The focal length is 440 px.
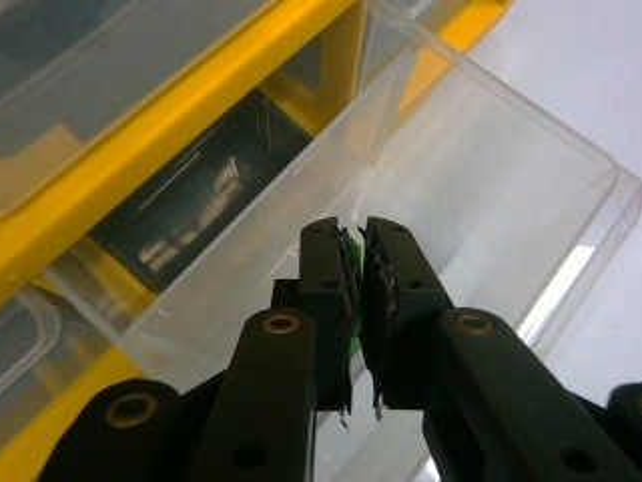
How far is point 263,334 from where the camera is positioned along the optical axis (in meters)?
0.071

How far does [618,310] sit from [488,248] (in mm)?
67

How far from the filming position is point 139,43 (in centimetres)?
8.4

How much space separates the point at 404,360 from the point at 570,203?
0.081 m

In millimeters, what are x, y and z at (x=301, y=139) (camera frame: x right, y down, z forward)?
(-9, -49, 210)

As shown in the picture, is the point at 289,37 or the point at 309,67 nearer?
the point at 289,37

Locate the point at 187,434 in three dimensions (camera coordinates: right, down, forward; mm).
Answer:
(-19, 27, 60)

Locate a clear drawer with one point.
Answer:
(488, 201)

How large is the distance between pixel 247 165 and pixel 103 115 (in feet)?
0.431

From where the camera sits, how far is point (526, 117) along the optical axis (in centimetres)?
12.1

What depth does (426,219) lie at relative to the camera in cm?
22.0

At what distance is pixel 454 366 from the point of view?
66mm

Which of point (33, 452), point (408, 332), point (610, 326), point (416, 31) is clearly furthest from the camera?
point (610, 326)

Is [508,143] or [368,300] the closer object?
[368,300]

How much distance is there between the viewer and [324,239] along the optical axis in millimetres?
100

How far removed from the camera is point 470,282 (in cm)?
21.1

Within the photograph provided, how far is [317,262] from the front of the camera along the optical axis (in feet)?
0.295
